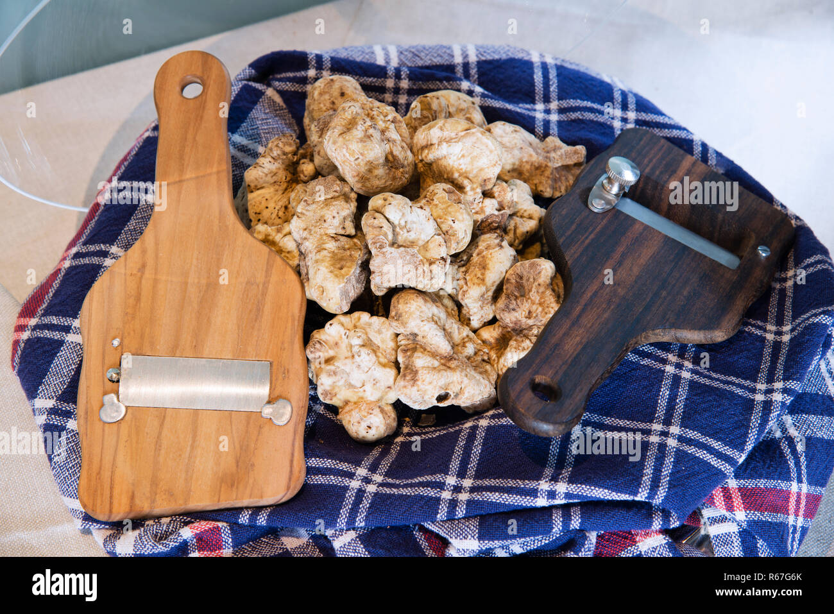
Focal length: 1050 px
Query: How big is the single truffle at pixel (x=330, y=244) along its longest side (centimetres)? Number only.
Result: 5.8
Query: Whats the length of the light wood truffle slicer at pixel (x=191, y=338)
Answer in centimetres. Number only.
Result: 19.7
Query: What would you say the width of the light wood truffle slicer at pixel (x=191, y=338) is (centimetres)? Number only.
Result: 9.5
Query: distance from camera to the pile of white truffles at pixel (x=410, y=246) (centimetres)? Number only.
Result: 44.9
